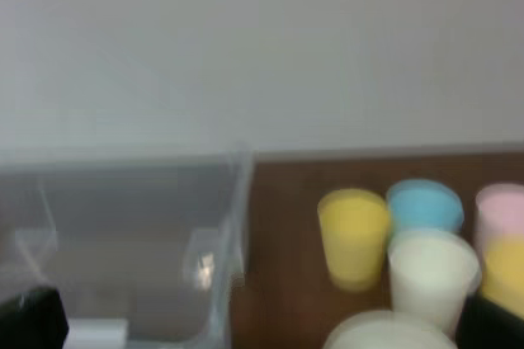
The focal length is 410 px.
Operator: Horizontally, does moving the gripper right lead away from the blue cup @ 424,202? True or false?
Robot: False
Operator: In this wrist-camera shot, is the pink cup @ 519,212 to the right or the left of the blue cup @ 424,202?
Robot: Right
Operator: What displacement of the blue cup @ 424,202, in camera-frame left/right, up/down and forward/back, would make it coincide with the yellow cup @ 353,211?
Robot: Left 79 mm, down 10 mm, forward 4 mm
